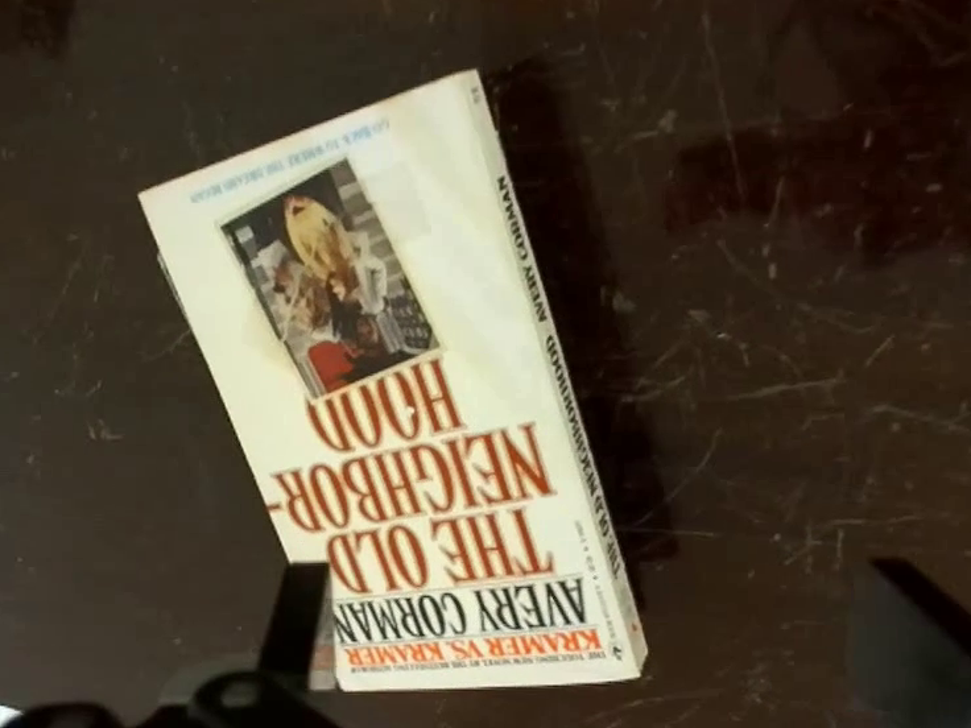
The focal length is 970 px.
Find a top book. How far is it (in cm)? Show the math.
Position in the image: (342, 240)
Edge pixels: (307, 130), (474, 686)
Size in the image = √((474 − 307)² + (686 − 130)²) = 581 px
True size ≈ 17.6 cm
Depth = focal length × true size ÷ size in the image = 970 × 17.6 ÷ 581 = 29.4 cm
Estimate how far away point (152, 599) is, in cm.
43.6
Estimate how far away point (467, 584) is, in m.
0.298
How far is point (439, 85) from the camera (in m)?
0.241
